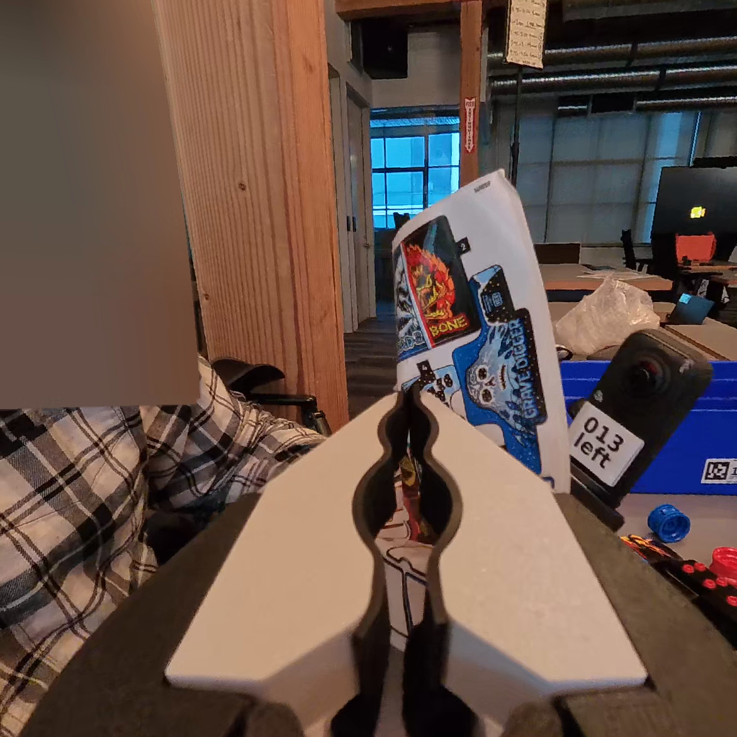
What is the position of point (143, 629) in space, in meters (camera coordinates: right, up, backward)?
(-0.030, -0.036, -0.067)

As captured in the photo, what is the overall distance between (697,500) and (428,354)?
1.675 feet

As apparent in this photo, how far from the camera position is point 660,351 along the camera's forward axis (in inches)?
9.47

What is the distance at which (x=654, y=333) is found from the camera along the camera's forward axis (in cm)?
24.8

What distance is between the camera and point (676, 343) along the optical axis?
239 mm

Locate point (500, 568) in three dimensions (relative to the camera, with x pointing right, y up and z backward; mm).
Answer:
(21, -32, -73)

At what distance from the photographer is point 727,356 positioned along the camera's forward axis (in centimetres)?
96.3

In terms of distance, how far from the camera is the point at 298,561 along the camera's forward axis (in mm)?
77

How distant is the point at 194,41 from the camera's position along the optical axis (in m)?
0.73

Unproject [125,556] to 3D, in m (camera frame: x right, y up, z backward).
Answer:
(-0.150, -0.122, -0.316)

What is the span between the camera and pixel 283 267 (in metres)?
0.76

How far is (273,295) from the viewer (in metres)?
0.78

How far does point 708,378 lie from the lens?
229 mm
